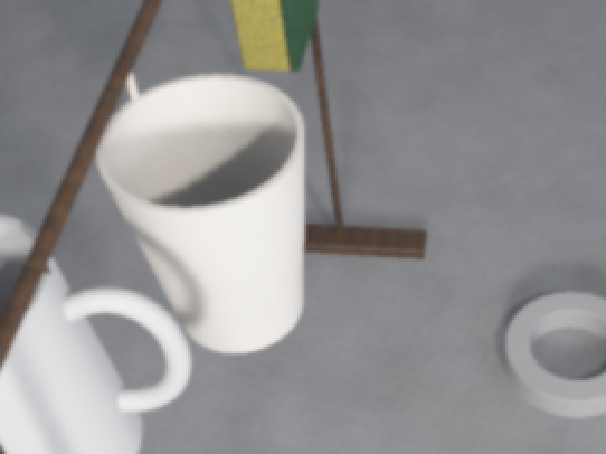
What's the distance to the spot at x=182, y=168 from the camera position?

Somewhere near 20.4 inches.

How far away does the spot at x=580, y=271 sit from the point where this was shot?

Depth: 38.3 inches.

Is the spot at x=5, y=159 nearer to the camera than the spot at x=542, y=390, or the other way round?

The spot at x=542, y=390 is in front.

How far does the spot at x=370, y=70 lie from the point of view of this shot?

About 47.6 inches from the camera.

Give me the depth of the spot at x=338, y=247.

That's 39.9 inches.

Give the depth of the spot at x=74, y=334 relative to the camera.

16.8 inches.

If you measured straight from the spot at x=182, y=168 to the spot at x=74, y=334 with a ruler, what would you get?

approx 4.7 inches

